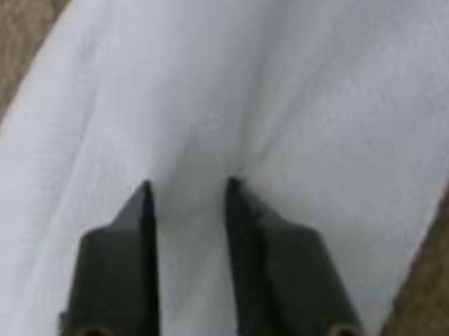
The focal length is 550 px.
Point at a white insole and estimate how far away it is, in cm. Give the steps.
Location: (306, 47)
Endpoints: (52, 32), (429, 228)
Span in pixels = sqrt((429 - 52)**2 + (228 - 32)**2) = 425 px
Real span ~ 9.9 cm
Distance = focal length * real span / span in pixels = 550 * 9.9 / 425 = 12.8 cm
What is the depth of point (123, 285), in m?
0.10
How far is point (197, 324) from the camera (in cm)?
12.6
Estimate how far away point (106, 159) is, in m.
0.13
